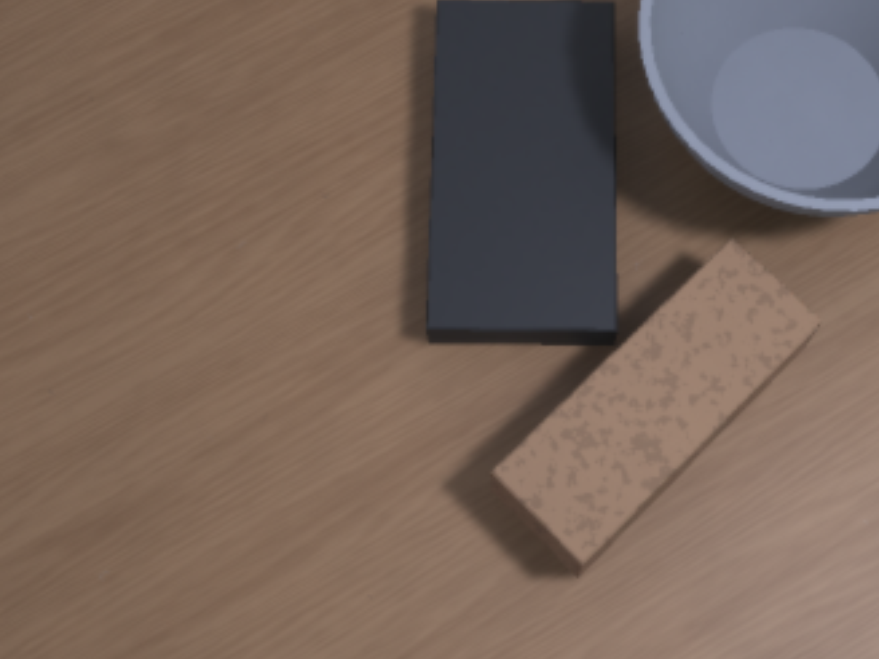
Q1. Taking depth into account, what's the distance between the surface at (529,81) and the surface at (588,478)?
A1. 6.1 inches.

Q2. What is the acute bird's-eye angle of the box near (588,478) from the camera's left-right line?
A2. 44 degrees.

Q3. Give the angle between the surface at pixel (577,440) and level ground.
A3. 0 degrees.

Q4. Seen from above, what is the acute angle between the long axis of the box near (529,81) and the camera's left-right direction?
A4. 88 degrees.

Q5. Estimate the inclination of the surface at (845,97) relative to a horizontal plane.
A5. 0 degrees.

